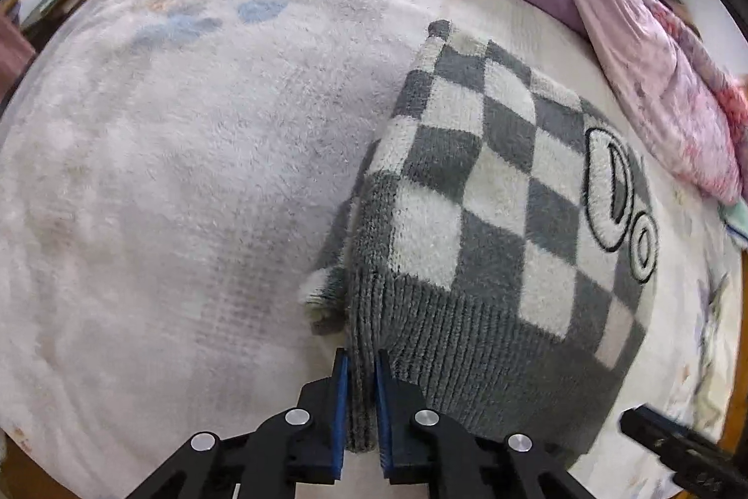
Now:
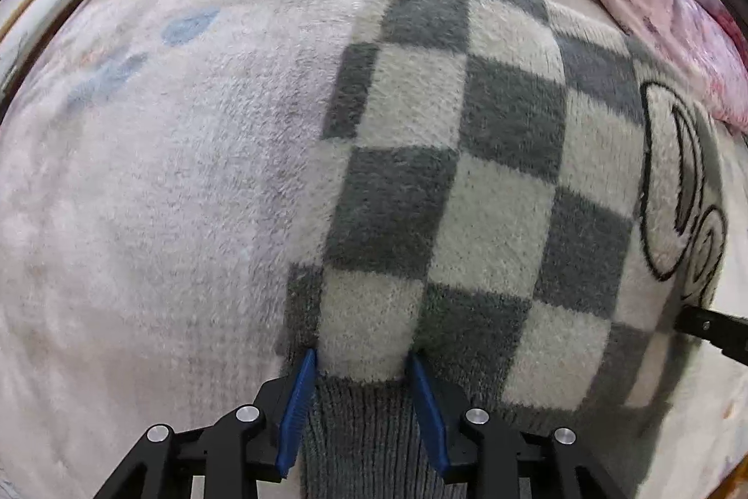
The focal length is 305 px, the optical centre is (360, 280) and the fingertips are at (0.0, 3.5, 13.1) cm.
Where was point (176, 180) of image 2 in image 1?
[238, 126]
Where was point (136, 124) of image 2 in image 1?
[205, 75]
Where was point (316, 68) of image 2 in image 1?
[358, 74]
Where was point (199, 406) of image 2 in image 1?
[214, 298]
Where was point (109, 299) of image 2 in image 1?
[154, 203]
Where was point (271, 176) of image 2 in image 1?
[314, 140]
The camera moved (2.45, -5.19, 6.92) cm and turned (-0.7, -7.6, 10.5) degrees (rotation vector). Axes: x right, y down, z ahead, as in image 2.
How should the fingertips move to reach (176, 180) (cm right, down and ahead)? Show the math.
Match in image 1: (238, 126)
Lens distortion: too large to triangulate
Estimated depth ≈ 17.0 cm
Right of the camera ≈ -12.4 cm
Down from the camera ≈ -6.7 cm
Offset = (right, down, depth) − fingertips = (-12.4, -6.7, 17.0) − (0.0, 3.5, 13.1) = (-12.4, -10.2, 3.9) cm
Between the fingers? no
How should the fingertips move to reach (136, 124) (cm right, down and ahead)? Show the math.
Match in image 1: (205, 75)
Lens distortion: too large to triangulate
Estimated depth ≈ 17.1 cm
Right of the camera ≈ -18.0 cm
Down from the camera ≈ -12.5 cm
Offset = (right, down, depth) − fingertips = (-18.0, -12.5, 17.1) − (0.0, 3.5, 13.1) = (-18.0, -16.0, 4.0) cm
Between the fingers? no
